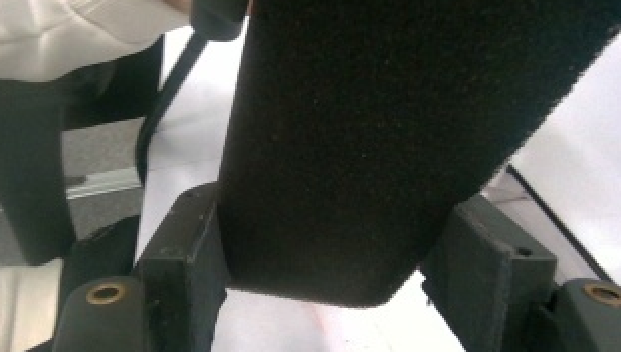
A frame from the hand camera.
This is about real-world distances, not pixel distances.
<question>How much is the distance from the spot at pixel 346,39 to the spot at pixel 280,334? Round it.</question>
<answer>15 cm.</answer>
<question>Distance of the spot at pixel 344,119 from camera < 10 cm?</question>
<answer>Yes.</answer>
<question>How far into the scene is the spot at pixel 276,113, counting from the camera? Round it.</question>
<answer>7 cm.</answer>
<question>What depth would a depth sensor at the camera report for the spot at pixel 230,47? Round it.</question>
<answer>41 cm.</answer>
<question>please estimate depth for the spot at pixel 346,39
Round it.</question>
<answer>6 cm.</answer>
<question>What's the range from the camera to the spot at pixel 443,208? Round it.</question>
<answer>8 cm.</answer>
